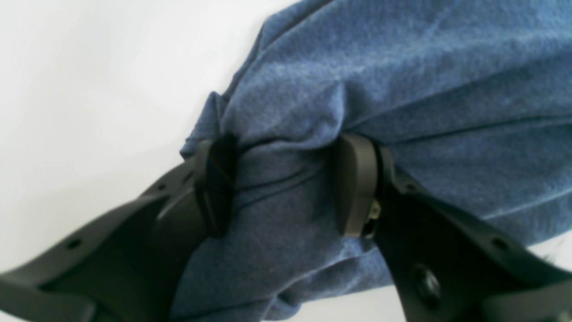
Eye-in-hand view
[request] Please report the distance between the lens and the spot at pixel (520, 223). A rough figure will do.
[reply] 12 centimetres
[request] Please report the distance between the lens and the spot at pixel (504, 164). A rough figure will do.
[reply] 11 centimetres
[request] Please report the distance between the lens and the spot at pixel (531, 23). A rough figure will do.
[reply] 10 centimetres
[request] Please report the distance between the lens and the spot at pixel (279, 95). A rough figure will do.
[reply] 9 centimetres
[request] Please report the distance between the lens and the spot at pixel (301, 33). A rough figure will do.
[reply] 10 centimetres
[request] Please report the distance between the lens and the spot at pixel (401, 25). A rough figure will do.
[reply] 10 centimetres
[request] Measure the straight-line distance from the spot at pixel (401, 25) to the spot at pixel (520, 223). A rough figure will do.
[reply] 11 centimetres
